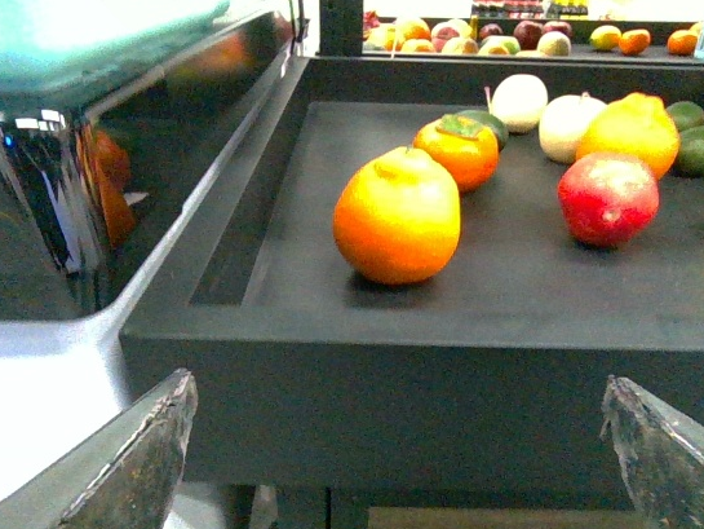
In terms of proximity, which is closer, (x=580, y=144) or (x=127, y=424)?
(x=127, y=424)

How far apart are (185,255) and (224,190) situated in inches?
3.72

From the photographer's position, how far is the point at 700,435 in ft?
0.259

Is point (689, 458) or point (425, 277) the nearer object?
point (689, 458)

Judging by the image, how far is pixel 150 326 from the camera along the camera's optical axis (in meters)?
0.214

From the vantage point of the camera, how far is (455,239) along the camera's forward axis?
35.4 centimetres

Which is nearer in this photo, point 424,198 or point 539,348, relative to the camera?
point 539,348

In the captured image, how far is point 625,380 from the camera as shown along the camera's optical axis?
0.313ft

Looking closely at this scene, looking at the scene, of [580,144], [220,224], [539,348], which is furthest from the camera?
[580,144]

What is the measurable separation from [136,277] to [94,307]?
32mm

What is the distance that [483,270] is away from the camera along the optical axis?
0.389 metres

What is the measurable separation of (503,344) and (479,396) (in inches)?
1.04

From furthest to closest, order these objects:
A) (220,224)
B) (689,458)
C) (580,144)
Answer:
(580,144), (220,224), (689,458)

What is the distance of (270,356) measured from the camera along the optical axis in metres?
0.213

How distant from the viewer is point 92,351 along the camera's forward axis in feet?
0.691

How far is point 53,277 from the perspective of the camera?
0.199 metres

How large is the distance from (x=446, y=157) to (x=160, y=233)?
303 millimetres

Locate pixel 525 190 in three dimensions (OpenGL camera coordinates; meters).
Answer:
(0.183, 0.078, -0.547)

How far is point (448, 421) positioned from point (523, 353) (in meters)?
0.045

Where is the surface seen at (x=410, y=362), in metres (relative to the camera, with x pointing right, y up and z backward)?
(0.024, -0.041, -0.215)

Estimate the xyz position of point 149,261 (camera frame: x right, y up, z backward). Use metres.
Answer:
(-0.101, 0.001, -0.256)

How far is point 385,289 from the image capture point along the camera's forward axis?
0.361 m

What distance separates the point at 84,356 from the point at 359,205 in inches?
7.38
